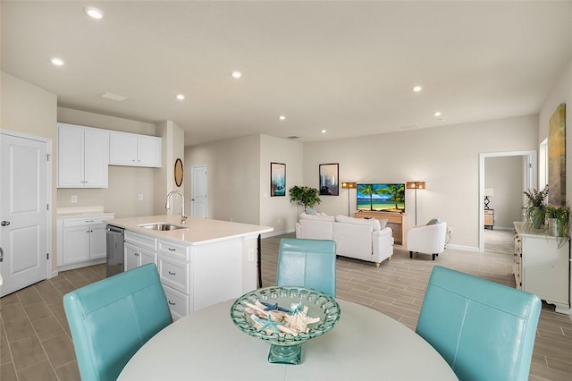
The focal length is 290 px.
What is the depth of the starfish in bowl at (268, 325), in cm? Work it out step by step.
Opposite edges: (251, 315), (282, 332)
True size ≈ 12.6 cm
Apparent size = √((282 - 251)² + (332 - 315)²) = 35 px
Distance from the camera = focal length × true size / apparent size = 290 × 12.6 / 35 = 104.4 cm
